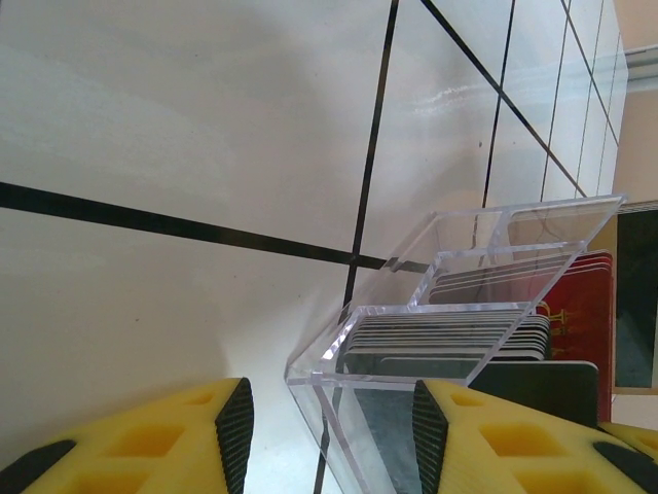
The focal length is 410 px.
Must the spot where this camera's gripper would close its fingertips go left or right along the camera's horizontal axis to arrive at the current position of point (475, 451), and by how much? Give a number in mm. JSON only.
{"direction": "right", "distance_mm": 21}

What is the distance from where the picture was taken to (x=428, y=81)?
15.8 centimetres

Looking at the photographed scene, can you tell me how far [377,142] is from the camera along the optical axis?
0.138 metres

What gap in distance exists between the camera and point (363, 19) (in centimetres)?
12.6

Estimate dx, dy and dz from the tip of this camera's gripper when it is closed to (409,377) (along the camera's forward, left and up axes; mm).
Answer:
(7, -19, 2)

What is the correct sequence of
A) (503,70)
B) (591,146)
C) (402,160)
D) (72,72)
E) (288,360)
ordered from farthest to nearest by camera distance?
(591,146), (503,70), (402,160), (288,360), (72,72)

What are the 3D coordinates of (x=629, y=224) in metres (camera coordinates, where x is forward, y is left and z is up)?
(0.179, -0.134, 0.011)

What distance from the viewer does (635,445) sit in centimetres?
11.8

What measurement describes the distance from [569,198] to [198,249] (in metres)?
0.348

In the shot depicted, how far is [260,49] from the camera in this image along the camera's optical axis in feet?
0.324

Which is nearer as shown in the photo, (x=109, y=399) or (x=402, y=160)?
(x=109, y=399)

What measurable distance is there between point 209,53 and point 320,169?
0.043 meters

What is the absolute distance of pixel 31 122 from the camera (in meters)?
0.067

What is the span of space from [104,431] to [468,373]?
2.96 inches

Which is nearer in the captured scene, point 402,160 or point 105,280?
point 105,280

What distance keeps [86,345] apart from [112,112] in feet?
0.145

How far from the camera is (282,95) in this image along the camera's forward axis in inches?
4.15

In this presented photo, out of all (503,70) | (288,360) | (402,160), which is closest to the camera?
(288,360)

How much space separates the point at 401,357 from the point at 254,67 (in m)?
0.083

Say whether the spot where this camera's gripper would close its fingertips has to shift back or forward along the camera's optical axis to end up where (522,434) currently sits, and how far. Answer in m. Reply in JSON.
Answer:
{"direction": "back", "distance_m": 0.023}

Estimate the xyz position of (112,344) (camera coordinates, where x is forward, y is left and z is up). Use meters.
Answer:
(0.080, 0.043, -0.019)

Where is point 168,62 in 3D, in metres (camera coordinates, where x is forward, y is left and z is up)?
(0.083, 0.033, 0.038)

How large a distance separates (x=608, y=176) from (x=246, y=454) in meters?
0.540

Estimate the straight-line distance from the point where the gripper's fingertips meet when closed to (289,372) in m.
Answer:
0.026

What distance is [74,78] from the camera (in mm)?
71

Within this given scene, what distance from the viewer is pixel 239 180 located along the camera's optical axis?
9.8 cm
